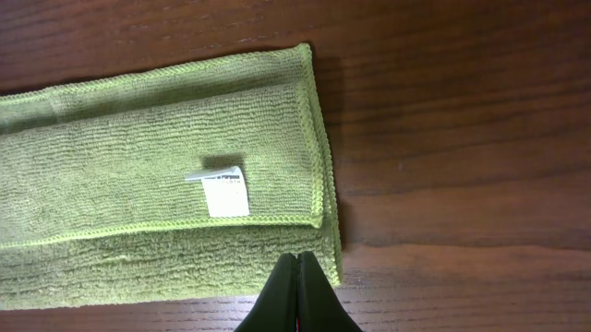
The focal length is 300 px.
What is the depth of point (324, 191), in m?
0.140
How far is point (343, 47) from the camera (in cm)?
14.0
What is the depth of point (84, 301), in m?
0.168
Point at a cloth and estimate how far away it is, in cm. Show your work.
Pixel: (114, 239)
Edges: (148, 72), (173, 299)
Apparent size = √((173 - 148)² + (299 - 72)²) = 228 px
Actual size ≈ 12.1 cm
Distance = focal length · actual size / apparent size = 300 · 12.1 / 228 = 15.9 cm
